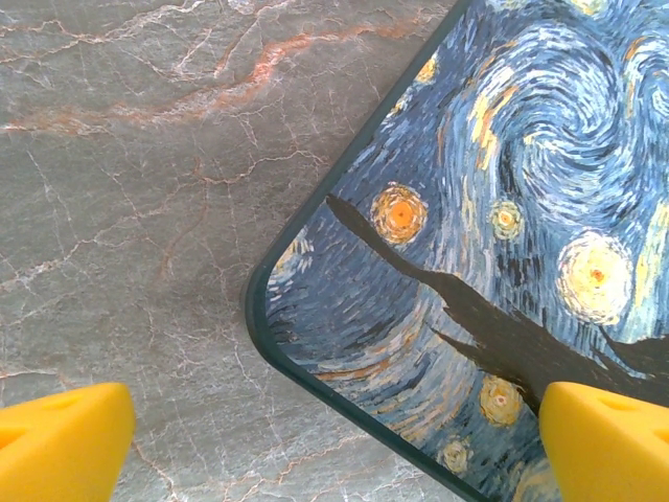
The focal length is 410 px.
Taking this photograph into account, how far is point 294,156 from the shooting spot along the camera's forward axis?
162mm

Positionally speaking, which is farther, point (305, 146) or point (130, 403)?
point (305, 146)

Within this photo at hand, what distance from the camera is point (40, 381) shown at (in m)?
0.13

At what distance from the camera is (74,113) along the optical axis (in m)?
0.14

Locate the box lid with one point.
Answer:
(502, 209)

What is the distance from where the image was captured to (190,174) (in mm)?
151

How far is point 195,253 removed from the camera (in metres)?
0.15

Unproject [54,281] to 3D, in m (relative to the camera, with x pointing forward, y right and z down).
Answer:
(0.135, -0.091, 0.010)

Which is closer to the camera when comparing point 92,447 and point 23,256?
point 92,447

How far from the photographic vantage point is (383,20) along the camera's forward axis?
17.8 cm

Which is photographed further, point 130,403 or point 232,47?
point 232,47

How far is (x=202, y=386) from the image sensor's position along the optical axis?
144 mm

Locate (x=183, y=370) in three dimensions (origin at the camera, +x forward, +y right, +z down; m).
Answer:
(0.143, -0.051, 0.041)

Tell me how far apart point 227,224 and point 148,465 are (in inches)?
3.41

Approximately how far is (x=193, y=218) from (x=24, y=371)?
0.07 meters

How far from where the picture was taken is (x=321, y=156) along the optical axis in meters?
0.17

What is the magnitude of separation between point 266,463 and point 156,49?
0.516ft
